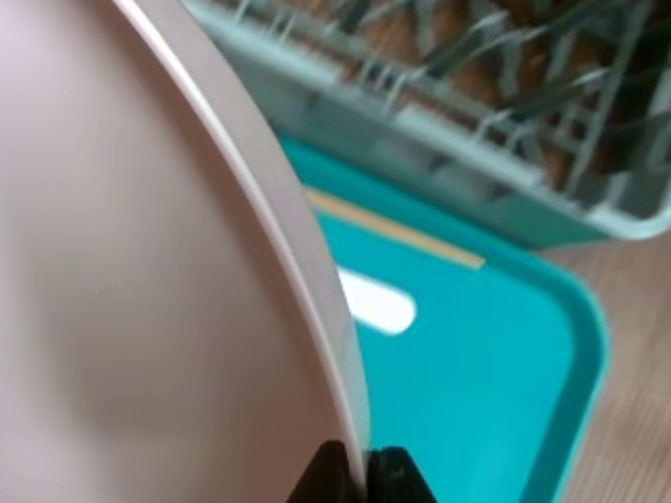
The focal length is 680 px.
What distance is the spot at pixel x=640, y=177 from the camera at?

~0.317 m

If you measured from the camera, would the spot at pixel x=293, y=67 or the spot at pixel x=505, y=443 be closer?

the spot at pixel x=293, y=67

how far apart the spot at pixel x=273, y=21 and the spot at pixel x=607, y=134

~0.193 m

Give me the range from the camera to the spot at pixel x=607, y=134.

~0.369 m

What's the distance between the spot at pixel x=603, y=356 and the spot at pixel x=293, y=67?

~0.246 m

